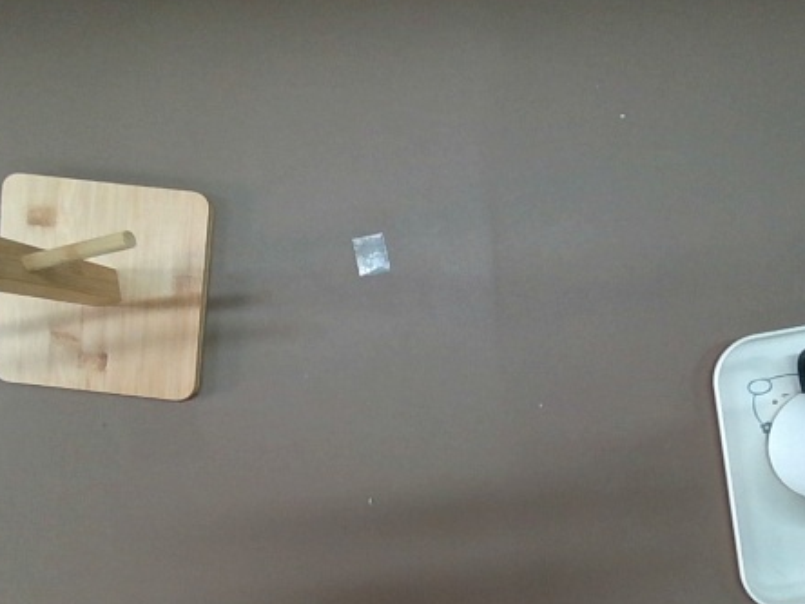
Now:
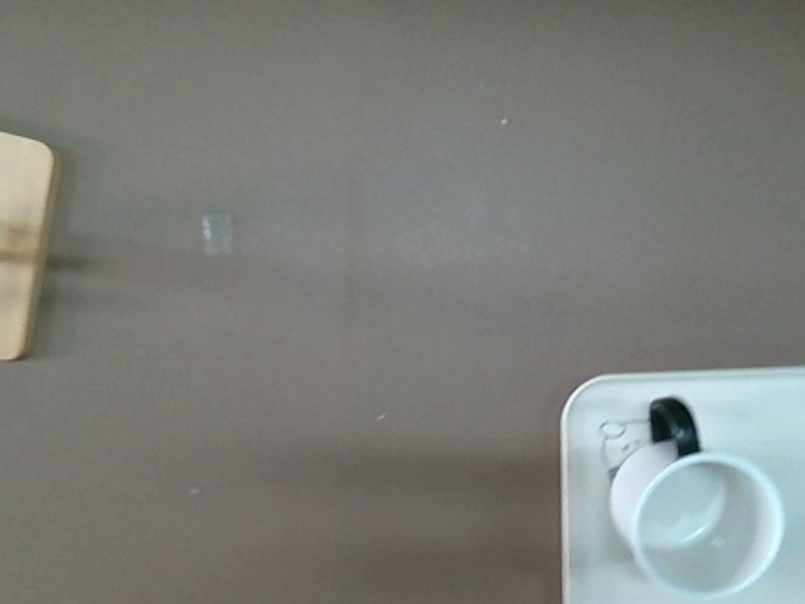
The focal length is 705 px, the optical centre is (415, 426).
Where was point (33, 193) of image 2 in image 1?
[193, 240]
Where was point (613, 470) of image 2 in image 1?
[767, 424]
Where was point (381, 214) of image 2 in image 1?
[518, 216]
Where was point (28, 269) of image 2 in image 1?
[194, 311]
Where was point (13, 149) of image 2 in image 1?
[172, 202]
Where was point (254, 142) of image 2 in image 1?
[392, 165]
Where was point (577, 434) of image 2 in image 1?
[728, 395]
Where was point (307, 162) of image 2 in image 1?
[443, 177]
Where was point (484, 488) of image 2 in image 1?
[647, 459]
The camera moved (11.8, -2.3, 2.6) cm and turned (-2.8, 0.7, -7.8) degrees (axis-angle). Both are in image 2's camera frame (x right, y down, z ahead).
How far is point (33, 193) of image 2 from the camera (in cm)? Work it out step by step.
In image 1: (193, 240)
Lens distortion: small
Corrected for the turn = (193, 240) rotated by (2.8, -0.7, 7.8) degrees = (210, 172)
Parallax in x = 210 - 33 = 177 px
Pixels from centre = 210 - 415 = -205 px
Depth = (focal length * move right - pixels from centre * move ahead) / parallax = (705 * 11.8 - (-205) * 2.6) / 177 = (8319 - (-533)) / 177 = 8852 / 177 = 50.0 cm
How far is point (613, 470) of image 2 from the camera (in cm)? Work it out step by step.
In image 1: (767, 424)
Lens distortion: small
Corrected for the turn = (767, 424) rotated by (2.8, -0.7, 7.8) degrees = (756, 437)
Parallax in x = 756 - 613 = 143 px
Pixels from centre = 756 - 415 = 341 px
Depth = (focal length * move right - pixels from centre * move ahead) / parallax = (705 * 11.8 - 341 * 2.6) / 143 = (8319 - 886.6) / 143 = 7432.4 / 143 = 52.0 cm
